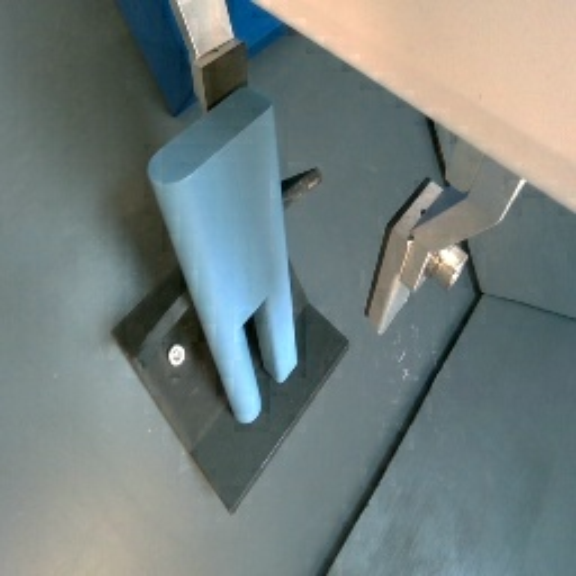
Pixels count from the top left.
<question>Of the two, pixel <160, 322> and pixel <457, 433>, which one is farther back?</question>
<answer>pixel <457, 433></answer>
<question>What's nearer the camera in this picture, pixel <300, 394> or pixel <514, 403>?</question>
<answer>pixel <300, 394></answer>
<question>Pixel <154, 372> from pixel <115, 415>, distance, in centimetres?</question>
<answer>about 2.9 centimeters</answer>
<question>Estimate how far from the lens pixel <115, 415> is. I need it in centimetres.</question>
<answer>about 21.0 centimeters</answer>
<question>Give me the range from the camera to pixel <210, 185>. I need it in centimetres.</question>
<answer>about 12.8 centimeters</answer>
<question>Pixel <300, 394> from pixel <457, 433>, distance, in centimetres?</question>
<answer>about 19.6 centimeters</answer>
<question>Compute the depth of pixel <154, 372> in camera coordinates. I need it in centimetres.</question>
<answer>about 21.5 centimeters</answer>
